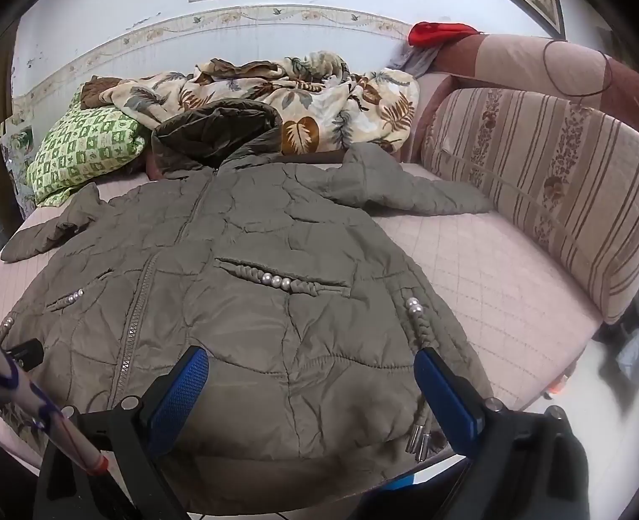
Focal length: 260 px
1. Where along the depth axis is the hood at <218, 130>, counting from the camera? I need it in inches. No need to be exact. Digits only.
19
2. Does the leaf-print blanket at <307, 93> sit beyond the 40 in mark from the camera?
Nope.
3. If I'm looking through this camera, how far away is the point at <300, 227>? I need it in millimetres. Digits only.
323
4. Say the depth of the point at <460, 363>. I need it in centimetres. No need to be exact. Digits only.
15
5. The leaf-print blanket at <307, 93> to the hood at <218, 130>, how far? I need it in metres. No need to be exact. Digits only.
0.33
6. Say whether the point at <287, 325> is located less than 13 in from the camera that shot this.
Yep.
